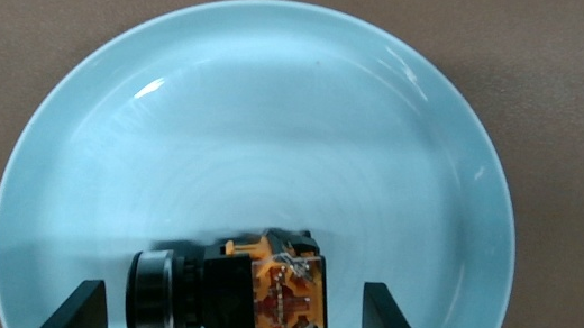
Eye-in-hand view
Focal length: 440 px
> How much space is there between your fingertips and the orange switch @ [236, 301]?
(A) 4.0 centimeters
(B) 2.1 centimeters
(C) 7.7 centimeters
(B) 2.1 centimeters
